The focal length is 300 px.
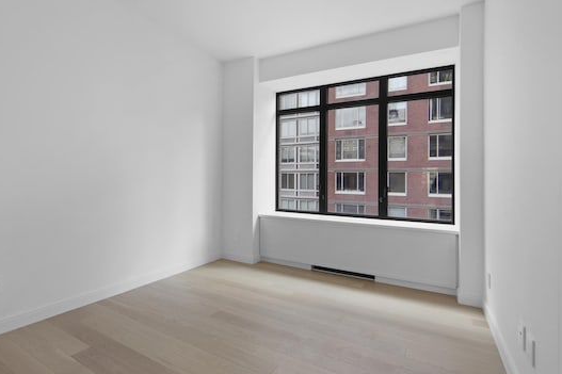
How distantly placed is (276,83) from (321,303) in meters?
2.62

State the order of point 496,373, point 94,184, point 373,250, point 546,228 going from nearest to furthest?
point 546,228
point 496,373
point 94,184
point 373,250

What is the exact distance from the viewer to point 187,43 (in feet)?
11.0

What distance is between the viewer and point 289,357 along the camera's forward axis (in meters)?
1.80

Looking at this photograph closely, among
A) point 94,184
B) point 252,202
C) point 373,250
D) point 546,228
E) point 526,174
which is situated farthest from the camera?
point 252,202

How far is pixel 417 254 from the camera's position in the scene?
288 centimetres

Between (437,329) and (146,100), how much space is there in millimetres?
3183

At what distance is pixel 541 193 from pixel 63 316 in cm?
307

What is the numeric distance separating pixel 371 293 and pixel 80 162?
2764mm

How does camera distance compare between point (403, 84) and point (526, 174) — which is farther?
point (403, 84)

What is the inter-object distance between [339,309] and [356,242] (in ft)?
2.92

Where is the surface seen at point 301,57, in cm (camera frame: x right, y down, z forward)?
(24, -152, 349)

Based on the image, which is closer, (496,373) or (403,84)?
(496,373)

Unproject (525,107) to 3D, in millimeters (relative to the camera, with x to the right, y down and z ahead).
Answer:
(1163, -381, 1408)

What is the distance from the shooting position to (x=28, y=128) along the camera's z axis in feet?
7.02

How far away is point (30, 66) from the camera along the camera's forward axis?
214 cm

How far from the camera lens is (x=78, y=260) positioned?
2.47 metres

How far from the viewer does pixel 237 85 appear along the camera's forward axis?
377 cm

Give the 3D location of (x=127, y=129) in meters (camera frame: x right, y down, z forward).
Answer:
(-1.43, -0.54, 2.80)

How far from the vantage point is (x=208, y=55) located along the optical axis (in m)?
3.65

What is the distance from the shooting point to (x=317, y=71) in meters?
3.37

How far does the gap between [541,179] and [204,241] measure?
3.25 m

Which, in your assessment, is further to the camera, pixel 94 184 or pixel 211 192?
pixel 211 192
